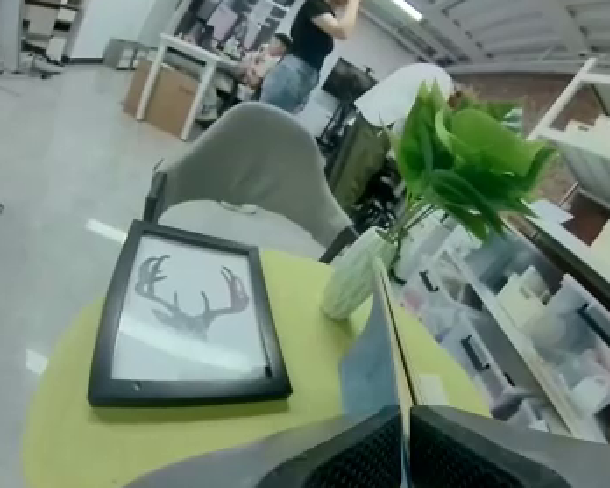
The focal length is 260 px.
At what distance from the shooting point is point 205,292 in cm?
27.7

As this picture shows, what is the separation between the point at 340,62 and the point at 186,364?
5.39 m

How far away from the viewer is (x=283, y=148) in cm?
75.9

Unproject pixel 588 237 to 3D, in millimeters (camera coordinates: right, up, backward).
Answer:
(1642, 98, -996)

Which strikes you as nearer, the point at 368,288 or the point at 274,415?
the point at 274,415

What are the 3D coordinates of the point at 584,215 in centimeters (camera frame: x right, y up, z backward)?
(167.8, 25.1, -105.0)

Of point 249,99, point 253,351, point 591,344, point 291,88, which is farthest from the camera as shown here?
point 249,99

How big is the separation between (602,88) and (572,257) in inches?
39.13

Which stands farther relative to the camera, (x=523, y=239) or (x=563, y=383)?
(x=523, y=239)

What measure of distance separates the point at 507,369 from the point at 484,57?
4.51 metres

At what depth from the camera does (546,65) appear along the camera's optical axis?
1.70 m

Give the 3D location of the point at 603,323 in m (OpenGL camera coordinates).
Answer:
(0.800, -0.206, -0.401)

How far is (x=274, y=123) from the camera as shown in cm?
72.7

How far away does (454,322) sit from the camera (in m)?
1.00

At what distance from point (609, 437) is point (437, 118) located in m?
1.09

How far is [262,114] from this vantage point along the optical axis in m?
0.70

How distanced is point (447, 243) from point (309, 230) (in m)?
0.95

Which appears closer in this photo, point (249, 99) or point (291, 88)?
point (291, 88)

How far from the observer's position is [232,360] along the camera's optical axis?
22.2cm

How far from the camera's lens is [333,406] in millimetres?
226

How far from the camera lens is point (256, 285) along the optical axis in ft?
1.02

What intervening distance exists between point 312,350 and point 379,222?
183.9 cm

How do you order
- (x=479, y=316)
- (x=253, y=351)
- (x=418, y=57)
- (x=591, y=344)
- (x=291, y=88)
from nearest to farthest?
(x=253, y=351) < (x=591, y=344) < (x=479, y=316) < (x=291, y=88) < (x=418, y=57)
